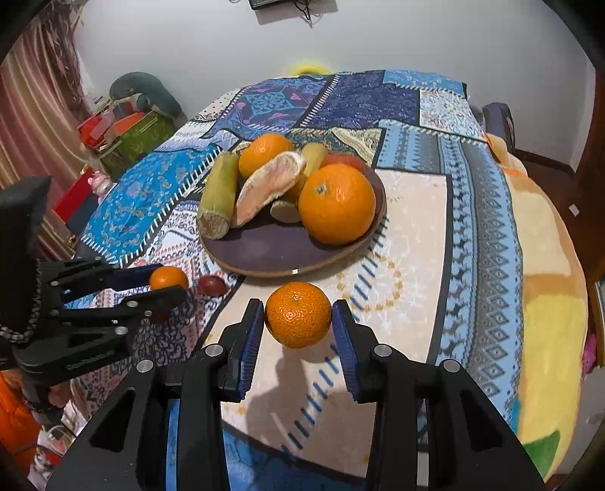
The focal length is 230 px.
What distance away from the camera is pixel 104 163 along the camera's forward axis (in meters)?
1.126

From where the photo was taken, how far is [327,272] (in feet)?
0.611

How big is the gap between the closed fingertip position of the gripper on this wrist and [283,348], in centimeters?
4.5

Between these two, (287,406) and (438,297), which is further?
(438,297)

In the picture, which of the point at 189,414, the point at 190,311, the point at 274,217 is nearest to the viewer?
the point at 189,414

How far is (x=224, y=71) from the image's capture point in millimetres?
1025

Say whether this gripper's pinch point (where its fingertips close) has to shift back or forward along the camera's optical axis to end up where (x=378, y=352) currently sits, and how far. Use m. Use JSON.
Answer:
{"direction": "back", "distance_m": 0.055}

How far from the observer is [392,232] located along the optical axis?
0.197m

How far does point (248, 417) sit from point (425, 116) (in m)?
0.467

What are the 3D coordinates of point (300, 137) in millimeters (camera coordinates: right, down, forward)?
(7, -184, 351)

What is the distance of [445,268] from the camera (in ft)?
0.539

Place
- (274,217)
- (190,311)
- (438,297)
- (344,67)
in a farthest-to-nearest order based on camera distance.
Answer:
(344,67) → (274,217) → (190,311) → (438,297)

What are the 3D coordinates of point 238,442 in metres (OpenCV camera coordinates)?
(-0.039, 0.130, 0.115)

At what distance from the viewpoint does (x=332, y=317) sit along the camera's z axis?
0.386ft

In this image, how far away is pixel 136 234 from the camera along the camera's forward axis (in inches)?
11.21

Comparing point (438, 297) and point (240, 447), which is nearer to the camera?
point (240, 447)

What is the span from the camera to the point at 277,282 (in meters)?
0.193

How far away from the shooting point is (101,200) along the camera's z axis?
2.337ft

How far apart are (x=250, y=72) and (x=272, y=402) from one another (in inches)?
56.86

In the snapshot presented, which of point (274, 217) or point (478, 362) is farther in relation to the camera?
point (274, 217)

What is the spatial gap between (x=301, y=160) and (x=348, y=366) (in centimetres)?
15.3

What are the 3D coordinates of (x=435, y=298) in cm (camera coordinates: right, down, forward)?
(10.7, 3.7, 15.4)

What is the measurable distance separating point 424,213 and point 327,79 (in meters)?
0.459

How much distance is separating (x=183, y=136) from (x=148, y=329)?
433 mm

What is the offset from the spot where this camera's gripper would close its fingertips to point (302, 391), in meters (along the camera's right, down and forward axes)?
(0.003, 0.058, 0.008)

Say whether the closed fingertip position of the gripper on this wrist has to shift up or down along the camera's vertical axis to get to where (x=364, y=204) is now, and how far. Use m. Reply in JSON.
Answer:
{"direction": "up", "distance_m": 0.069}

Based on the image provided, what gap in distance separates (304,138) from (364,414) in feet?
1.203
